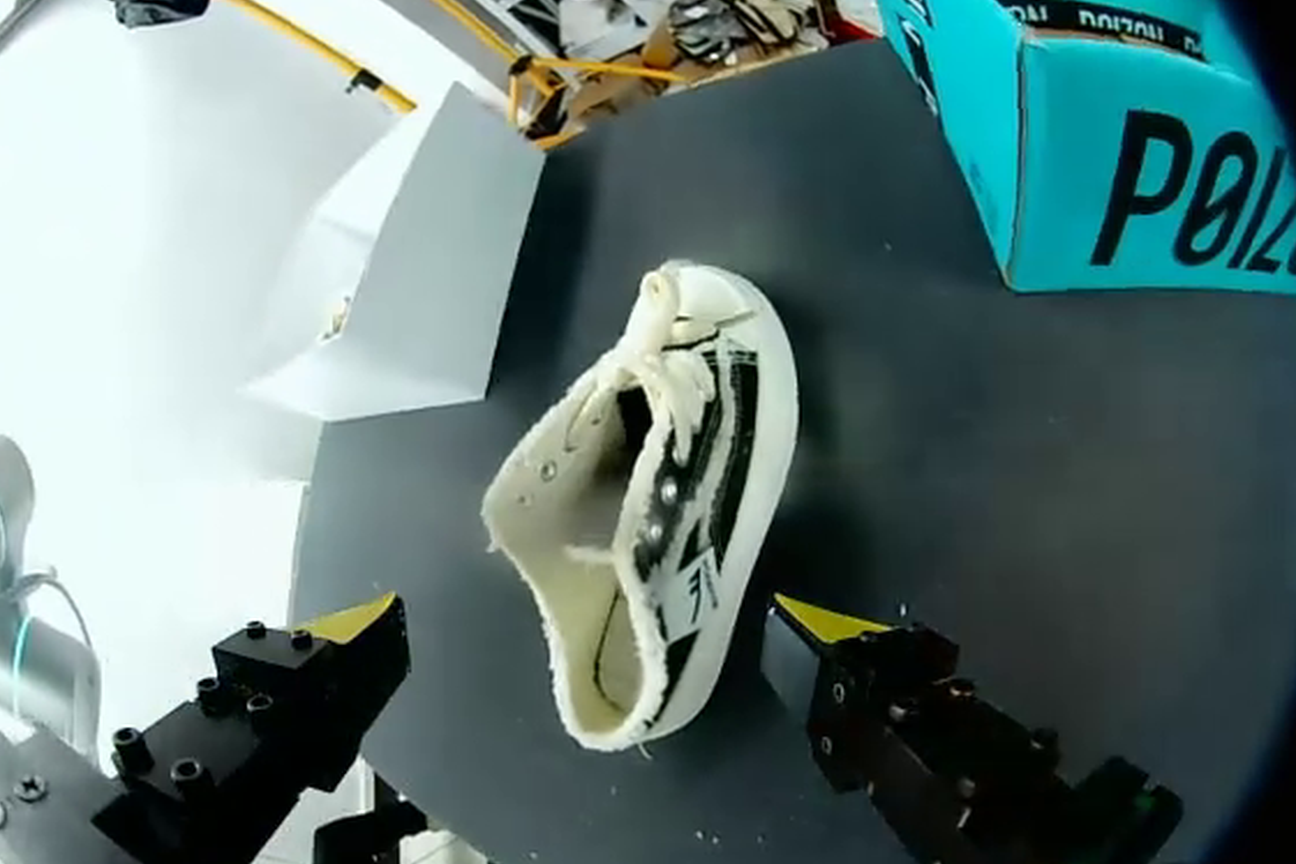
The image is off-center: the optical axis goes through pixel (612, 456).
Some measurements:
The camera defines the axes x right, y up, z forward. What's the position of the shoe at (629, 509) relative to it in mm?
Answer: 14, -26, 172
